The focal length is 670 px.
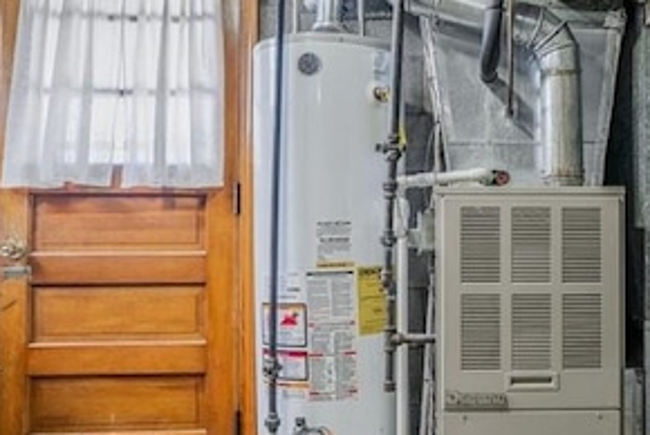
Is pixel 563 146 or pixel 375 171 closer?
pixel 563 146

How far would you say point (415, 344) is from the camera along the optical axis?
6.50 ft

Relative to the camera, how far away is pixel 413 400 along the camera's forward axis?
2403 millimetres

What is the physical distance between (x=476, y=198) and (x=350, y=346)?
28.9 inches

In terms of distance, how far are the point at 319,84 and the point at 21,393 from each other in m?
1.74

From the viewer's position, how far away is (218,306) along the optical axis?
2.83m

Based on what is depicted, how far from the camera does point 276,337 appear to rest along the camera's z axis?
223 cm

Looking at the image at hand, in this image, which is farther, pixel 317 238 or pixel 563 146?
pixel 317 238

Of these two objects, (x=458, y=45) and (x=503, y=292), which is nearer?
(x=503, y=292)

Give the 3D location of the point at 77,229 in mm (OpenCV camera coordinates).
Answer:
(-929, 52, 2934)

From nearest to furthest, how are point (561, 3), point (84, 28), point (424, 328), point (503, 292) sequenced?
point (503, 292)
point (561, 3)
point (424, 328)
point (84, 28)

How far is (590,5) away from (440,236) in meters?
0.93

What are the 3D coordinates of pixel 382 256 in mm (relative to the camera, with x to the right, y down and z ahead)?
(201, 131, 2238)

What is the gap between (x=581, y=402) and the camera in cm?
167

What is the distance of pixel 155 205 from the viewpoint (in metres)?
2.88

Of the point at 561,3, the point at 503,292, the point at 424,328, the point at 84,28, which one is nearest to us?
the point at 503,292

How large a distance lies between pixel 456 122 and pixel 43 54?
5.38 feet

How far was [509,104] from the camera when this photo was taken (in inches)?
81.4

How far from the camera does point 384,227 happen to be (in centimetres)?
221

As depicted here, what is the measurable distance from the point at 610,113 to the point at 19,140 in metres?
2.17

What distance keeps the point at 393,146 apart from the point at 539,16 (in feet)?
1.98

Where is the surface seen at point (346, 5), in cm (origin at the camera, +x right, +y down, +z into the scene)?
(10, -83, 269)

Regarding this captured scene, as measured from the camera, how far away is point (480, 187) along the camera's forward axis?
5.78 ft
